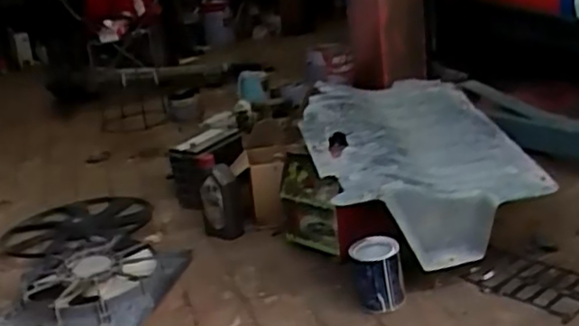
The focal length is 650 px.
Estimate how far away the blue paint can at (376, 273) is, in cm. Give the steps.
Edges: (376, 235), (376, 312)
Physical size ≈ 16.8 cm
Apparent size = 312 − 235 = 77 px
Depth = focal length × physical size ÷ apparent size = 650 × 16.8 ÷ 77 = 141.8 cm
